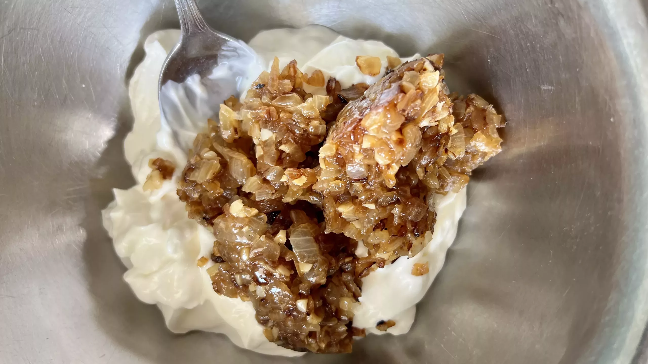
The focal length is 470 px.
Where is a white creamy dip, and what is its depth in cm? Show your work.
Location: (186, 241)
Edge pixels: (116, 189), (445, 251)
Size in the image = √((445 − 116)² + (251 − 189)²) = 335 px
Physical size ≈ 10.5 cm
Depth = focal length × physical size / size in the image = 470 × 10.5 / 335 = 14.7 cm
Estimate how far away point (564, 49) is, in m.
0.11
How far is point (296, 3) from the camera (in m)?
0.17
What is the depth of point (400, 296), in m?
0.14
